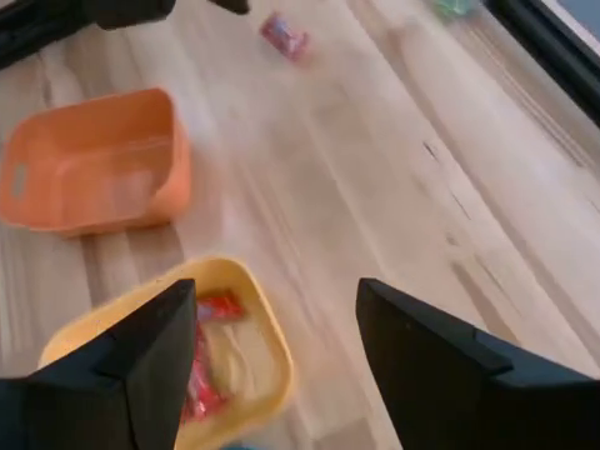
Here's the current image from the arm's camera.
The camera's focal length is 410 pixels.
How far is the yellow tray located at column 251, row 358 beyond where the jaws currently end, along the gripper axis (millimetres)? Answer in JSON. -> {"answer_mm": 139}
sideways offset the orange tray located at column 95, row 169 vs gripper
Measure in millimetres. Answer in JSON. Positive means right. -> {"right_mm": -153}
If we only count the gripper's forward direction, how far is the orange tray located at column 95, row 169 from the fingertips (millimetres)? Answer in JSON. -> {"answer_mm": 286}
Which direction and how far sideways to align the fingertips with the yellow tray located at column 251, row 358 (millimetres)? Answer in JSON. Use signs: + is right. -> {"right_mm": -5}
